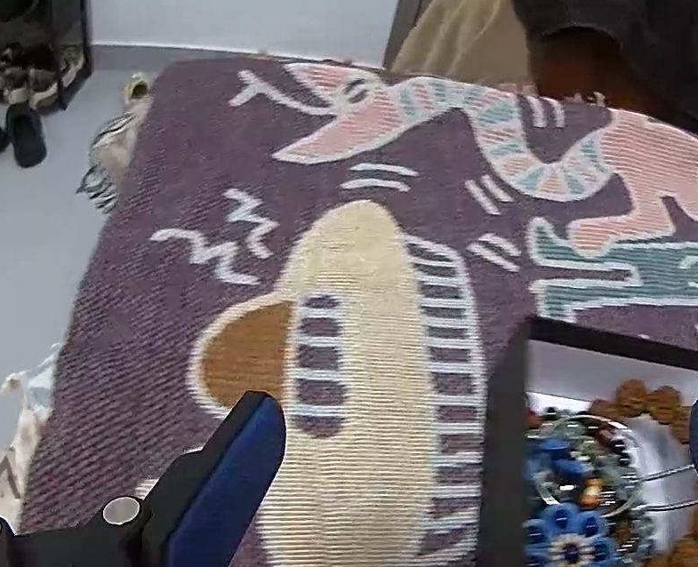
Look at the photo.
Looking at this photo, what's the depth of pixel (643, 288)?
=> 12.5 inches
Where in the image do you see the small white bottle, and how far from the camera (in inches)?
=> Not in the image
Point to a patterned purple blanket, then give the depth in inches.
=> (337, 178), 13.7 inches
